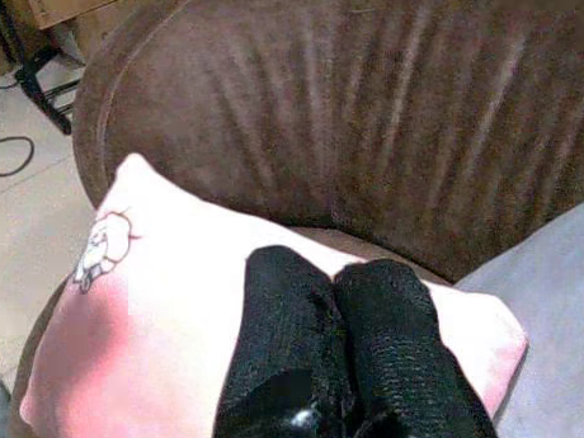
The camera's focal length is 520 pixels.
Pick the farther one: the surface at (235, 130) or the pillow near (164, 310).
The surface at (235, 130)
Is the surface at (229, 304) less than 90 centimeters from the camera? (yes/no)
Yes
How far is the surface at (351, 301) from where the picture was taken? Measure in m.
0.077 meters
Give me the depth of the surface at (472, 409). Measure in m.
0.062 meters
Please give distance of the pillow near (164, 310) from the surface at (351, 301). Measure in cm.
33.7 centimeters
